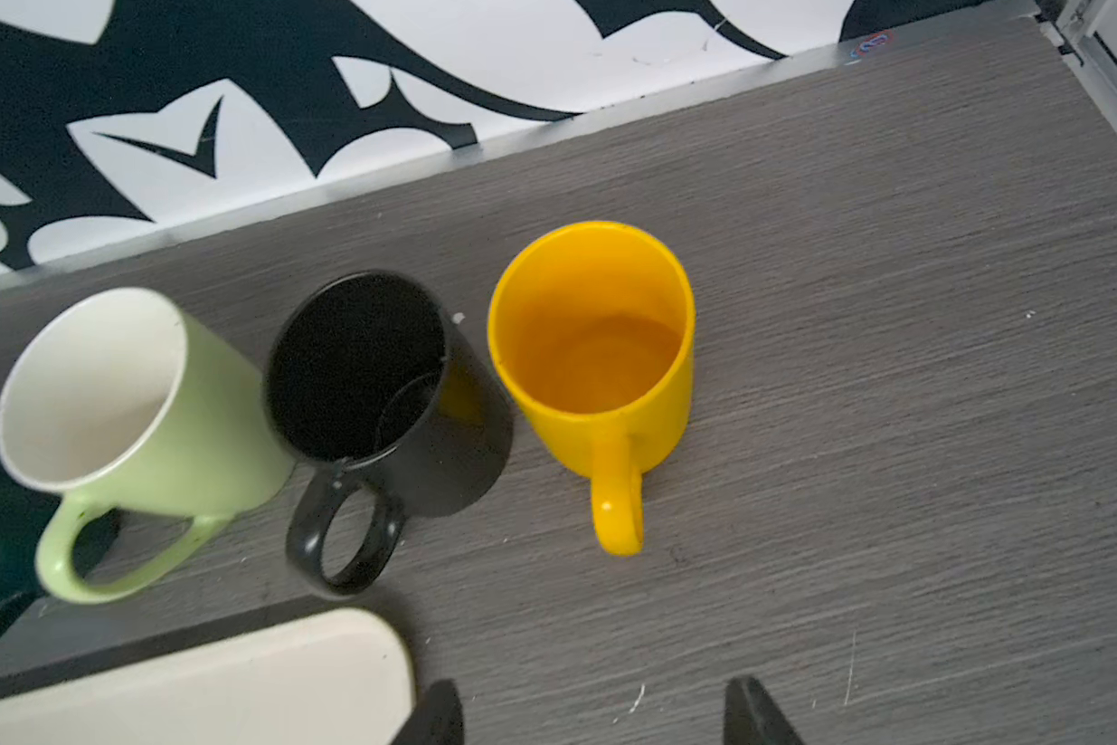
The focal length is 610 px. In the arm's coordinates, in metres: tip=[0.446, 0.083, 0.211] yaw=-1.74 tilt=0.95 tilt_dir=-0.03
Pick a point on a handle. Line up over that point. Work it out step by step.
Handle: pixel (333, 485)
Where the gripper would land: (670, 692)
Error right in the image ~ -0.123 m
Error up in the image ~ 0.070 m
Image right, in the arm's axes = (cos(yaw), sin(yaw)) = (cos(-1.74), sin(-1.74)) = (-0.168, -0.986)
Image up, in the arm's axes = (-sin(yaw), cos(yaw)) = (0.986, -0.168)
Move = error right * image right + error up * image up = -0.123 * (-0.168, -0.986) + 0.070 * (0.986, -0.168) = (0.090, 0.110) m
Target = tip + move = (0.446, 0.083) + (0.090, 0.110) = (0.536, 0.193) m
Distance to move = sqrt(0.090**2 + 0.110**2) = 0.142 m
Lined up before moving (within 0.02 m)? 0.142 >= 0.02, so no
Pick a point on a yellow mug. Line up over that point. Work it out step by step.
Yellow mug: pixel (573, 278)
Where the gripper would land: (670, 692)
Error right in the image ~ -0.029 m
Error up in the image ~ 0.155 m
Image right, in the arm's axes = (cos(yaw), sin(yaw)) = (cos(-1.74), sin(-1.74)) = (-0.168, -0.986)
Image up, in the arm's axes = (-sin(yaw), cos(yaw)) = (0.986, -0.168)
Move = error right * image right + error up * image up = -0.029 * (-0.168, -0.986) + 0.155 * (0.986, -0.168) = (0.158, 0.003) m
Target = tip + move = (0.446, 0.083) + (0.158, 0.003) = (0.604, 0.086) m
Distance to move = sqrt(0.158**2 + 0.003**2) = 0.158 m
Lined up before moving (within 0.02 m)? 0.158 >= 0.02, so no
